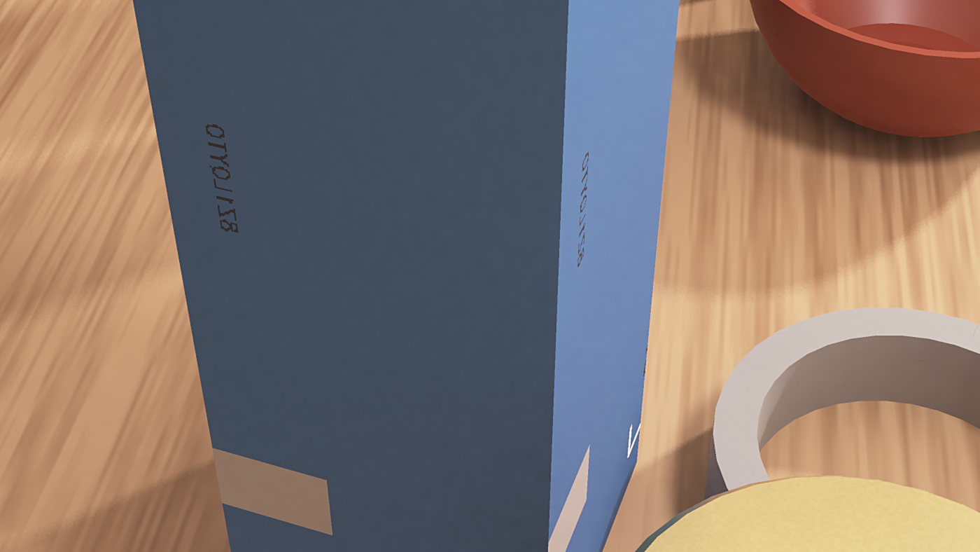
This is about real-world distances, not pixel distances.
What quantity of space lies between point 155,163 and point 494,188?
0.860 feet

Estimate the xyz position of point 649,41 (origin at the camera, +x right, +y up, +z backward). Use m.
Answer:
(0.029, 0.043, -0.286)

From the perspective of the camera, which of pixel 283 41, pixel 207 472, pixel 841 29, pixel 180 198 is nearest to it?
pixel 283 41

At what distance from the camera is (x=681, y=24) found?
549mm

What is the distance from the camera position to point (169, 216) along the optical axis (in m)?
0.47

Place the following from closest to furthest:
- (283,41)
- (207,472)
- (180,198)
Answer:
(283,41) → (180,198) → (207,472)

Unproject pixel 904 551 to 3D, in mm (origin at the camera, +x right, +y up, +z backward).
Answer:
(65, -43, -245)

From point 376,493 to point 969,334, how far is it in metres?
0.17

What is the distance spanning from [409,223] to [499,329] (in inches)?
1.00

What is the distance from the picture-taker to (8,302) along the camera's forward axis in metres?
0.44

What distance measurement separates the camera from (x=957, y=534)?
24.8cm

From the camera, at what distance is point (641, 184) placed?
312 mm

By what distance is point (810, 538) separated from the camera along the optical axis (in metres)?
0.25

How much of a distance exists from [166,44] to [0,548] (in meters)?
0.17

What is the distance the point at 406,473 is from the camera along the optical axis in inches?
12.06

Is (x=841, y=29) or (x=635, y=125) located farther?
(x=841, y=29)

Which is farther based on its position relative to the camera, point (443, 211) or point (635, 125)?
point (635, 125)

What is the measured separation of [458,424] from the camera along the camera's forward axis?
291 mm

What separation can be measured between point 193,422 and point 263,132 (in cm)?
16.5

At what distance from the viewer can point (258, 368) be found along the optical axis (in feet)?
0.99

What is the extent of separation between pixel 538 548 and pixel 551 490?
0.69 inches

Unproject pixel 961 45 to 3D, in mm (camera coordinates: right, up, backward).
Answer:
(160, 78, -530)

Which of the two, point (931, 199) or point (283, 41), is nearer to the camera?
point (283, 41)
